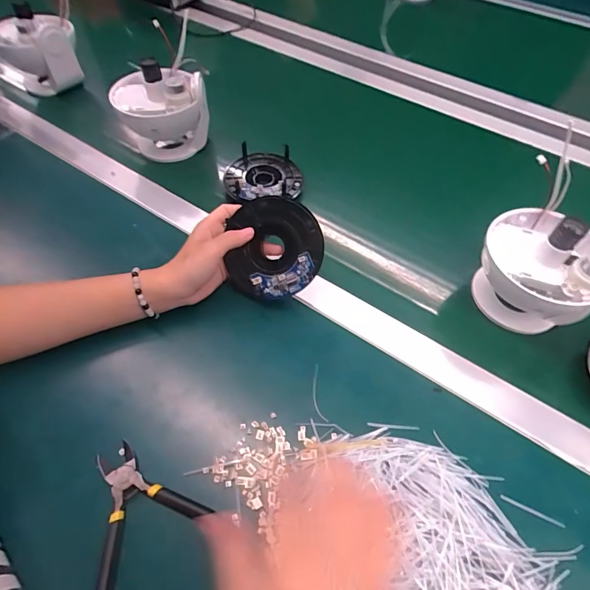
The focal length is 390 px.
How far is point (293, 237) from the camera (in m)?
0.394
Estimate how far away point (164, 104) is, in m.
0.479
